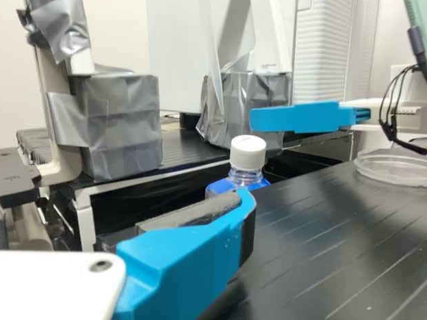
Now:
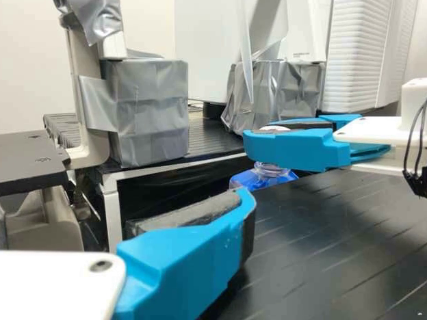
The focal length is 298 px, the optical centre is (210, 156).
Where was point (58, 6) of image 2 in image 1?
[24, 24]
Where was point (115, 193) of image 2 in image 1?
[88, 208]
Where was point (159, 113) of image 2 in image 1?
[131, 127]
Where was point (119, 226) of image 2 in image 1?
[93, 242]
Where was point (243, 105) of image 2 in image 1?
[216, 115]
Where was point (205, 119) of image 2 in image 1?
[182, 129]
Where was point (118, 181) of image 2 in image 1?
[91, 196]
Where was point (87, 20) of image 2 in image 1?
[53, 38]
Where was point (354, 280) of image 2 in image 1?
[313, 280]
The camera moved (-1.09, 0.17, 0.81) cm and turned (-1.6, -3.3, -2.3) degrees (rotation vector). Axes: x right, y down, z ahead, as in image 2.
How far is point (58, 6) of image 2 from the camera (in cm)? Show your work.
Match in image 1: (24, 24)
Lens distortion: small
With the camera's turn undone = (24, 24) rotated by (1.6, 3.3, 2.3) degrees = (50, 12)
Parallax in x = 50 − 58 = -8 px, too small to triangulate
Estimated depth ≈ 27.1 cm
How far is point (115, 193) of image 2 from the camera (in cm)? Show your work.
Match in image 1: (88, 208)
Lens distortion: small
With the camera's turn undone = (88, 208) rotated by (1.6, 3.3, 2.3) degrees = (106, 194)
Parallax in x = 106 − 115 = -9 px, too small to triangulate
Estimated depth ≈ 31.9 cm
